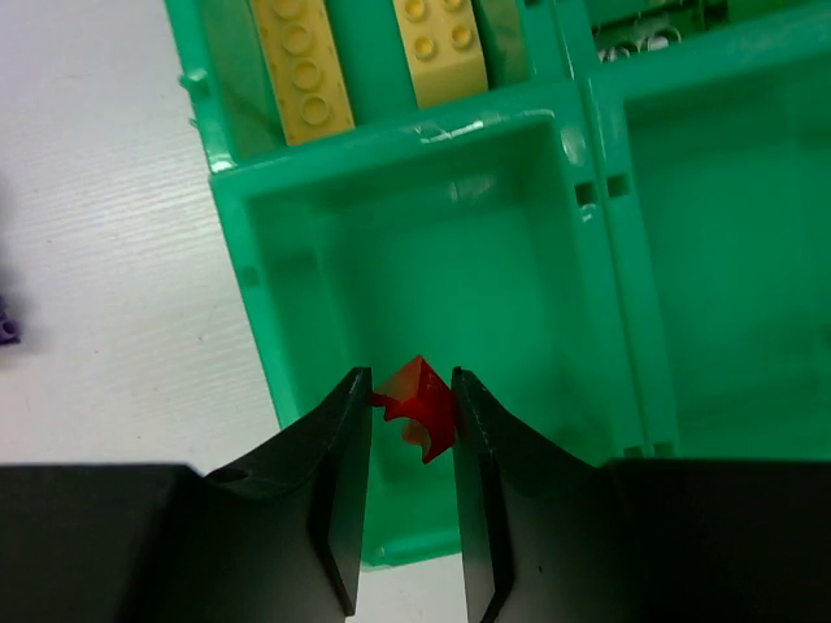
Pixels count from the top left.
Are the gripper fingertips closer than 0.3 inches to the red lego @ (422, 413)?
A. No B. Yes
A

